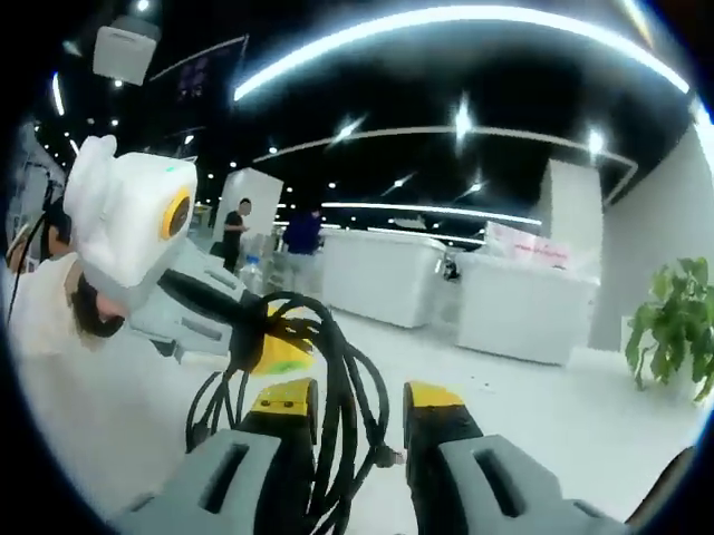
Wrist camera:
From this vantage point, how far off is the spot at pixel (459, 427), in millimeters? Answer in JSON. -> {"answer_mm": 64}
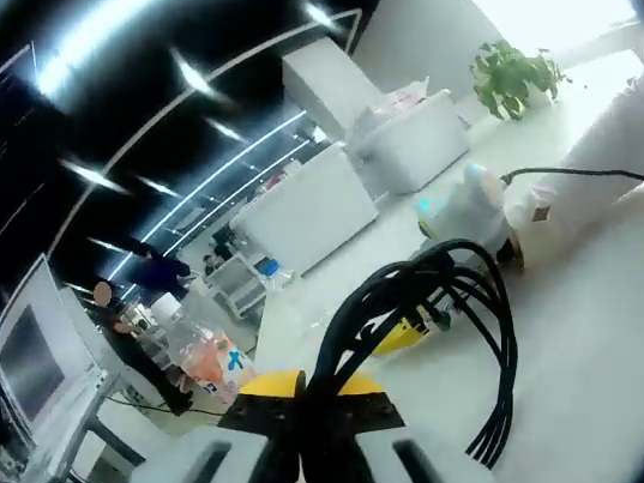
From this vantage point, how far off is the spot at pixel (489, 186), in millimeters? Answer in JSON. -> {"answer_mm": 159}
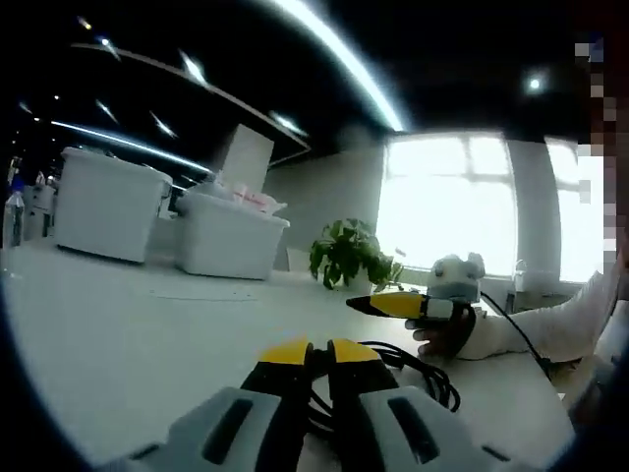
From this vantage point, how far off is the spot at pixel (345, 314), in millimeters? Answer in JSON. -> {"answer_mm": 469}
